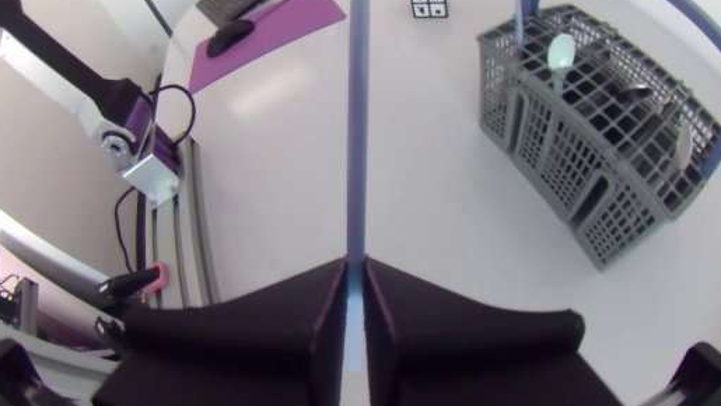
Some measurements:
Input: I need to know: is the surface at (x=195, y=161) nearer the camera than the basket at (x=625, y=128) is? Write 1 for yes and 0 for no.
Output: 0
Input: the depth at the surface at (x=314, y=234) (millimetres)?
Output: 325 mm
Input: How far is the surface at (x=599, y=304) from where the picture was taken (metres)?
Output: 0.214 m
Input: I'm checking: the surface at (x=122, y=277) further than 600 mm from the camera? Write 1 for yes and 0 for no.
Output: 0
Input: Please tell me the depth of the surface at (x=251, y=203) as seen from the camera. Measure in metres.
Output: 0.366 m
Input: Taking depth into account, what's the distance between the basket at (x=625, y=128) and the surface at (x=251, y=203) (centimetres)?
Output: 38.0 cm
